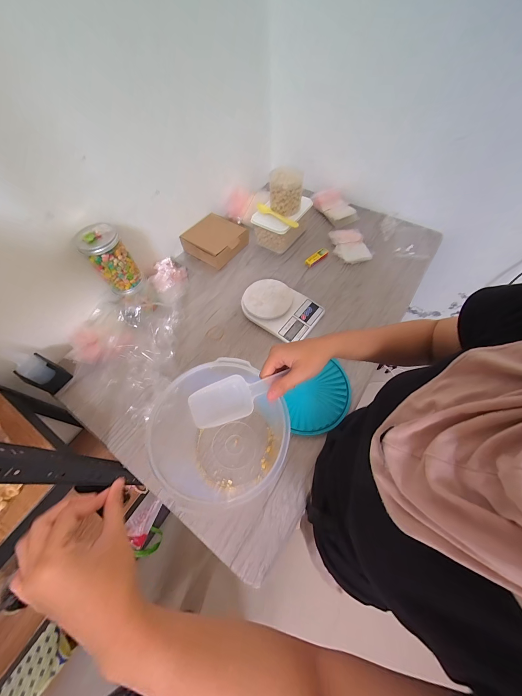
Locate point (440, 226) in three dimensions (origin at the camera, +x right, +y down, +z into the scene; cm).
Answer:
(58.9, -39.9, 81.4)

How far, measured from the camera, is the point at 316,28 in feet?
0.805

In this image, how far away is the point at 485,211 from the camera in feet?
2.463

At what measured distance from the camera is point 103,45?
42.4 centimetres

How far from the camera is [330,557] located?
0.397 m

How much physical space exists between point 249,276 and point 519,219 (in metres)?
0.833

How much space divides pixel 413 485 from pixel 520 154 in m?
0.856

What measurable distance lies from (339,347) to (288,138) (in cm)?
50.2

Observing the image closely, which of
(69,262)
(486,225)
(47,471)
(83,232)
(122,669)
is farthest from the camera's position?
(486,225)

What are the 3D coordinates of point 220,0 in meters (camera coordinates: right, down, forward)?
(-0.048, -0.408, 0.292)

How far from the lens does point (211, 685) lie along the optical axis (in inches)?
7.60

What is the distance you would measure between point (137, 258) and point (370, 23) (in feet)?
2.192

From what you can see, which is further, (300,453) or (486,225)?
(486,225)

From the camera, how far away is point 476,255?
2.857ft

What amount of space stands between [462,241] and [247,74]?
85.2 centimetres

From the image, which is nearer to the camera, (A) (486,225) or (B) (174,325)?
(B) (174,325)

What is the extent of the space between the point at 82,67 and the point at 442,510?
0.822m

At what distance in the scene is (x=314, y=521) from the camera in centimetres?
39.6

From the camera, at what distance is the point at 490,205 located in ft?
2.398

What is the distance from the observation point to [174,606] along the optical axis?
1385 mm

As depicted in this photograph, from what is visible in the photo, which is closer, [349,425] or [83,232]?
[349,425]

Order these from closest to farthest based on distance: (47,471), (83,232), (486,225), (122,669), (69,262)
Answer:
(122,669) → (47,471) → (83,232) → (69,262) → (486,225)

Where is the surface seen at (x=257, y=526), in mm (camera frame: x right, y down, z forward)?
(-6, 327, 454)
